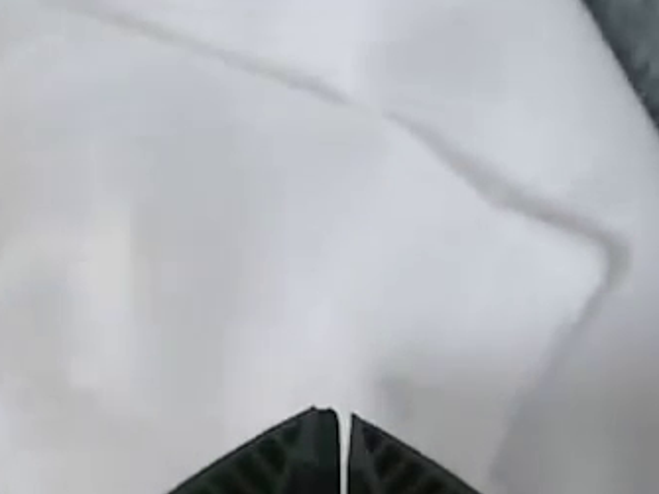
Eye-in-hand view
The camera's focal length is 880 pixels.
i need the depth for the surface at <69, 154>
5.5 inches
Estimate the distance between the camera and the surface at <652, 142>.
5.4 inches
distance from the surface at <652, 142> to the surface at <77, 359>?
3.9 inches
